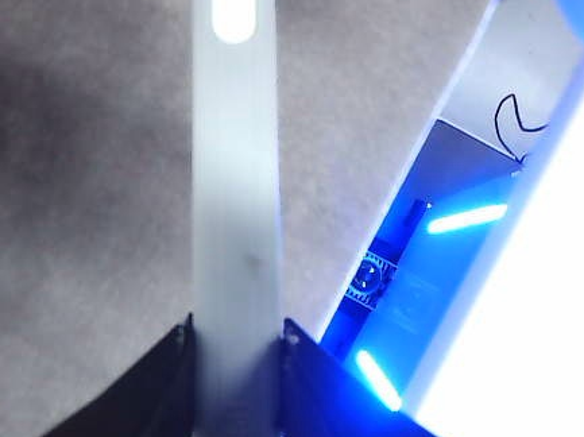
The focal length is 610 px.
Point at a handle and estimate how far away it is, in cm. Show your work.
Location: (235, 231)
Edges: (191, 215), (279, 215)
Size in the image = 279 - 191 = 88 px
Real size ~ 1.7 cm
Depth = focal length * real size / size in the image = 610 * 1.7 / 88 = 11.8 cm
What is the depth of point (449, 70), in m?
0.262
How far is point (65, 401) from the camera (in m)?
0.252
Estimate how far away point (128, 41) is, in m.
0.257
